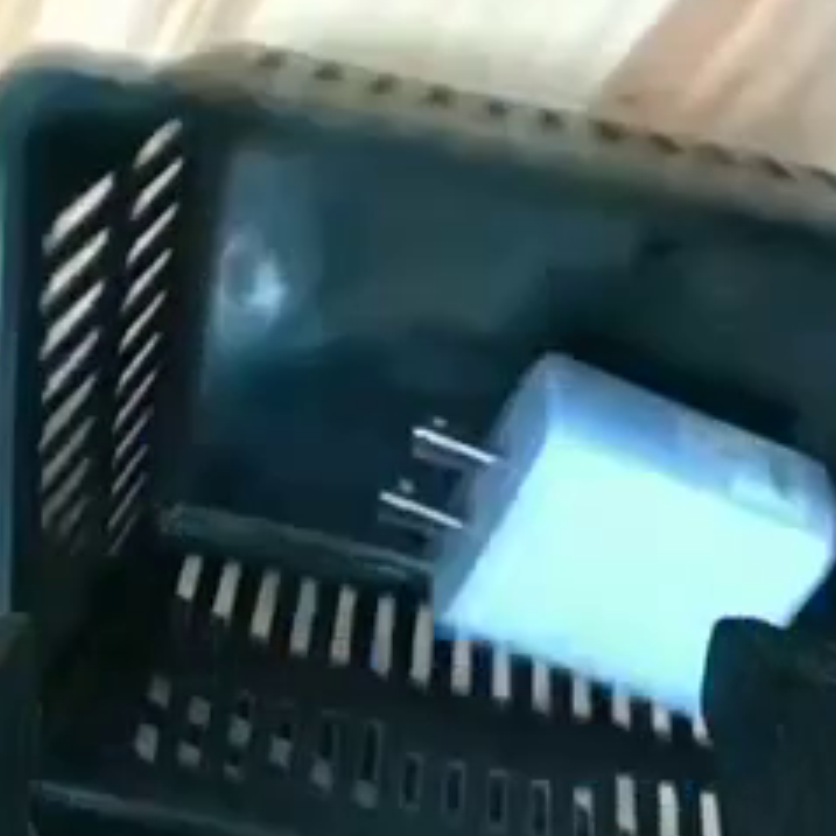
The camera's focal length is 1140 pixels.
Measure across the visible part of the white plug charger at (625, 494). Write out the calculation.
Actual span ≈ 4.3 cm
Endpoints: (555, 666), (666, 397)
Apparent span = √((666 - 555)² + (666 - 397)²) = 291 px
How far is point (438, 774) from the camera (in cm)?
16.8
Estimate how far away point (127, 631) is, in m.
0.175
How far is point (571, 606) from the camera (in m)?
0.162
